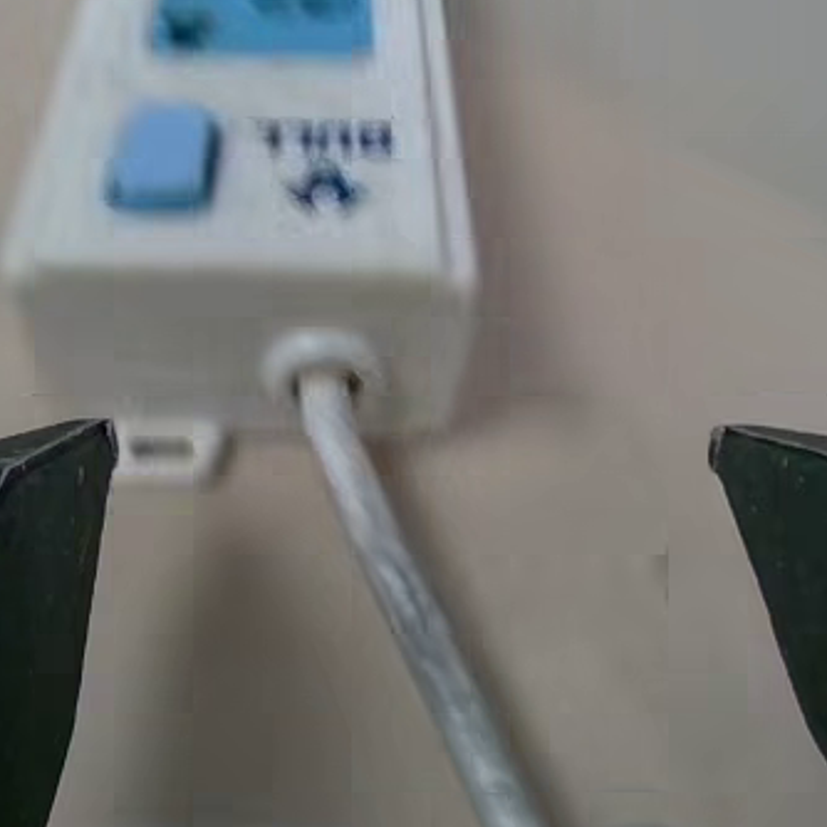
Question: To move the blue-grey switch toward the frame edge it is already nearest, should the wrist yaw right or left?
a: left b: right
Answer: b

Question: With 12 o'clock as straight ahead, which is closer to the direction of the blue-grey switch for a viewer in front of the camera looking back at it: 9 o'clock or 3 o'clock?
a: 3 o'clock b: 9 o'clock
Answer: a

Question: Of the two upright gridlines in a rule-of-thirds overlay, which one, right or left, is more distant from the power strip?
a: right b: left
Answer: a

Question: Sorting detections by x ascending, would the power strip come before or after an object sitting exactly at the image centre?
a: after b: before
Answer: b

